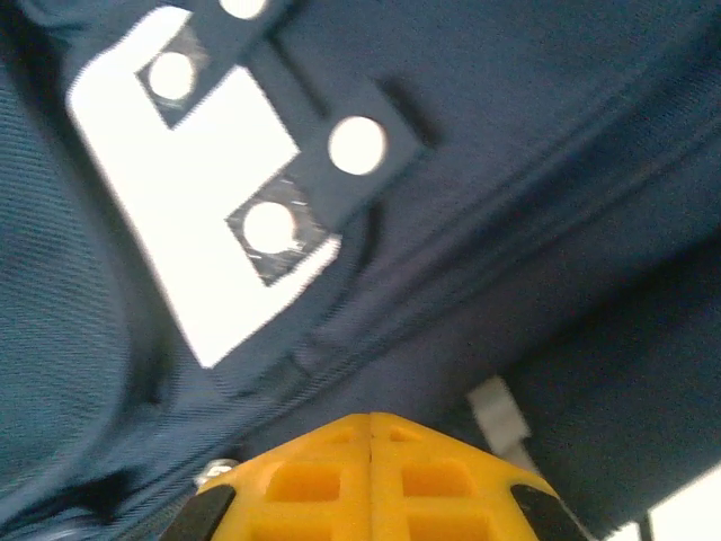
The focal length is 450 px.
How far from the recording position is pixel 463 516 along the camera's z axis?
57 mm

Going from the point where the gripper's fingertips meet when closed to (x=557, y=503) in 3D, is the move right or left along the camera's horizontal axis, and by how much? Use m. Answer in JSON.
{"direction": "right", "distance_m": 0.024}

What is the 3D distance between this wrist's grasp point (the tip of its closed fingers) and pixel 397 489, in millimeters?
31

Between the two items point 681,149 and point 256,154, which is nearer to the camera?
point 681,149

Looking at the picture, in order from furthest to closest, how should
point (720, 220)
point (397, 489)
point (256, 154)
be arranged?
1. point (256, 154)
2. point (720, 220)
3. point (397, 489)

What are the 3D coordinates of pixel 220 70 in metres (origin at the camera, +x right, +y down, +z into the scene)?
(-0.042, -0.061, 0.132)

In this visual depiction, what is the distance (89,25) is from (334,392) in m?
0.150

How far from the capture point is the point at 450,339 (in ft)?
0.385

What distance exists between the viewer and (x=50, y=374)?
0.446 ft

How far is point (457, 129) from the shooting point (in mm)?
113

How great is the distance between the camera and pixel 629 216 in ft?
0.347

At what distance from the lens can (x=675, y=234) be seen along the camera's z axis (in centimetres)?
10.4

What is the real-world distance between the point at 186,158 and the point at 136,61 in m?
0.040

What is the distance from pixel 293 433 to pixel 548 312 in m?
0.078

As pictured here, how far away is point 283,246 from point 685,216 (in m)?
0.099

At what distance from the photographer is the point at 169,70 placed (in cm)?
13.7

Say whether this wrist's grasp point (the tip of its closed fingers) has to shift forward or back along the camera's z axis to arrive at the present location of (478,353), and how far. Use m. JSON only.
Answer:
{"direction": "forward", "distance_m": 0.022}

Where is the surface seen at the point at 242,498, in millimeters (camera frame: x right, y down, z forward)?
(-16, 31, 61)

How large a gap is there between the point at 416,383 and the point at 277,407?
0.040m

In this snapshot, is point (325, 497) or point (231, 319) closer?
point (325, 497)

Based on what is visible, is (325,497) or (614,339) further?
(614,339)

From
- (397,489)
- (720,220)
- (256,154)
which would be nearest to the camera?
(397,489)

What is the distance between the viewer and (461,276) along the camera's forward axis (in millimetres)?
114

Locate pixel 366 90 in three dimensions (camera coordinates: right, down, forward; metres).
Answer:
(0.002, -0.048, 0.114)

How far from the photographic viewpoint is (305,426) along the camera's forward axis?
12.8cm

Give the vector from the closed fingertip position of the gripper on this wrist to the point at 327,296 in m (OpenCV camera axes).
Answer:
(-0.011, -0.029, 0.027)

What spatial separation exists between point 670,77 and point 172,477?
169mm
